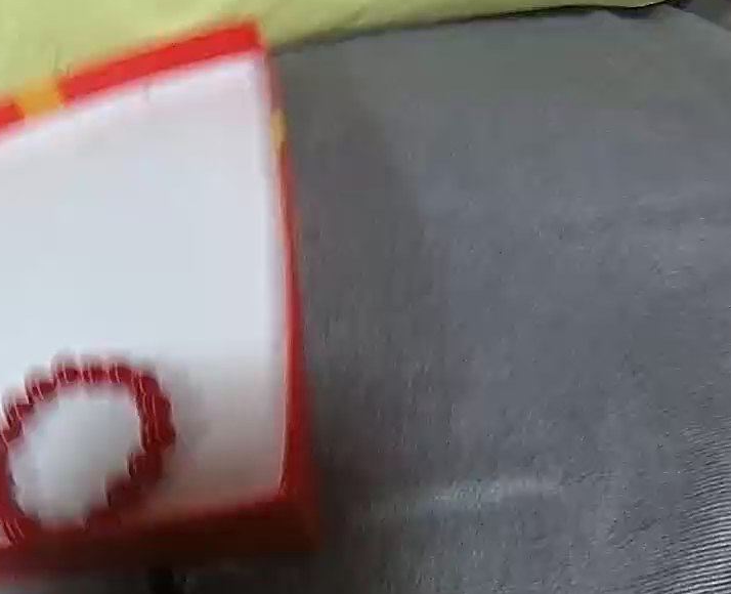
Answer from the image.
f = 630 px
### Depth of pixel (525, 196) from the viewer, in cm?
23.3 cm

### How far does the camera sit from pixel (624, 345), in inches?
7.1 in

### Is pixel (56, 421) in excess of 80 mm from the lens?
Yes

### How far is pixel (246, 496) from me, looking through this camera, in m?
0.148 m

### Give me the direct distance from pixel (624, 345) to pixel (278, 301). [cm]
10.7 cm

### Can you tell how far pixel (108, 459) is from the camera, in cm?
15.9 cm

